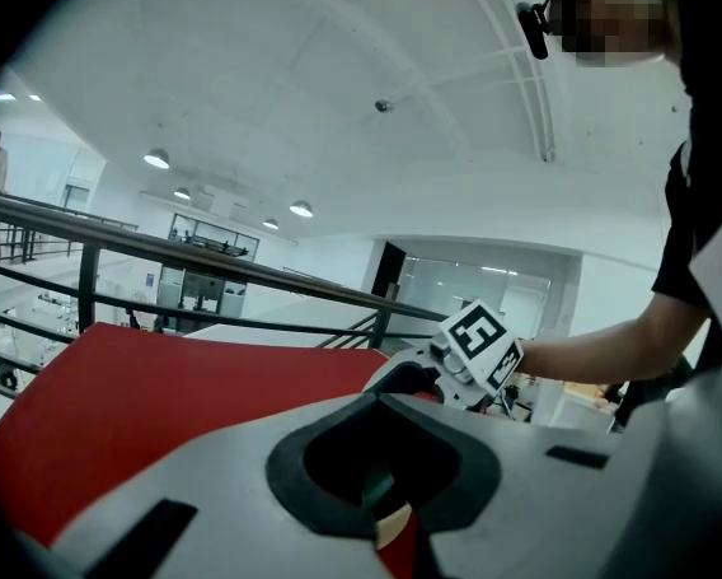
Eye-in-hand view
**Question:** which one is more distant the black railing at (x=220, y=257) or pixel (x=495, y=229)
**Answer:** pixel (x=495, y=229)

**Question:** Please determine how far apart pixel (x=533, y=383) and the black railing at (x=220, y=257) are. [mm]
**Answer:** 3690

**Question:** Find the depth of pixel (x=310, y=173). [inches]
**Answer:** 167.1

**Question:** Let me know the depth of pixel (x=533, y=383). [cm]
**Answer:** 203.5

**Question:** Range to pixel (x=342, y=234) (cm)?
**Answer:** 465.8

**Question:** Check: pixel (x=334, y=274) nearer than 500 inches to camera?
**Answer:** yes

